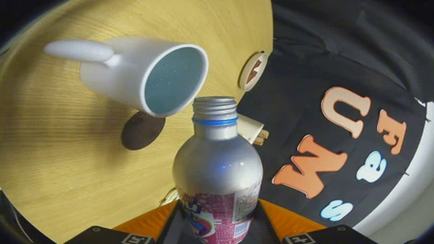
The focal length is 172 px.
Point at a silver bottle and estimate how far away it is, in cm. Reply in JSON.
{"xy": [216, 166], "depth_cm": 10.2}
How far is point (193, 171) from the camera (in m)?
0.105
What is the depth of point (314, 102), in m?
0.676
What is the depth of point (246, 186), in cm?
10.7
